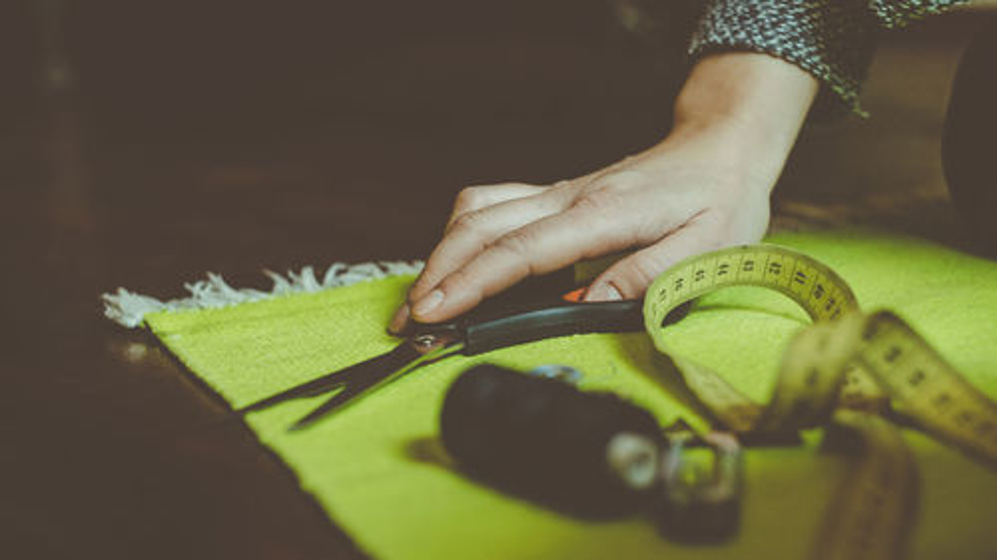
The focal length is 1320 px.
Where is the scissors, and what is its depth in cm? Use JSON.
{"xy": [461, 341], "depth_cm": 52.6}
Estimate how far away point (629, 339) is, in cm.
54.0
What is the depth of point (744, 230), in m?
0.60
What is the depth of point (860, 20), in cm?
63.4
